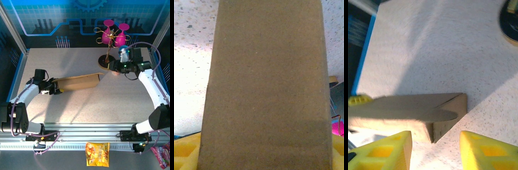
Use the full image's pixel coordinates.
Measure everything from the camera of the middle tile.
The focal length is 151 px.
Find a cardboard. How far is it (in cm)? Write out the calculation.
Pixel: (265, 84)
Edge pixels: (208, 81), (328, 81)
Size in the image = 328 − 208 = 120 px
True size ≈ 5.2 cm
Distance from the camera = focal length × true size ÷ size in the image = 151 × 5.2 ÷ 120 = 6.5 cm
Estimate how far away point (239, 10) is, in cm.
7.3
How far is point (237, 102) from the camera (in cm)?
6.4
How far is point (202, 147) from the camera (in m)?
0.061
